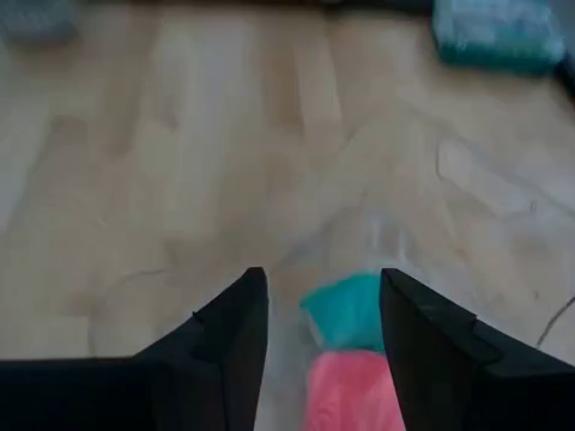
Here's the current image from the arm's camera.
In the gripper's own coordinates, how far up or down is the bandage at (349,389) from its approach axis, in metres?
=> 0.104 metres down
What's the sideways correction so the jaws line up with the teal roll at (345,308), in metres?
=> 0.028 metres right
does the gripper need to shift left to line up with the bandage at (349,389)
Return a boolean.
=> false
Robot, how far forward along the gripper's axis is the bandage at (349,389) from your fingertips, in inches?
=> 2.7 inches
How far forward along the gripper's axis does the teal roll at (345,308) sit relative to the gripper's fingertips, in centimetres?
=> 11.0 centimetres
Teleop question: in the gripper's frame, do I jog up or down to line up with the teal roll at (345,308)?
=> down
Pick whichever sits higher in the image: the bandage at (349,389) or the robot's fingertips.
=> the robot's fingertips
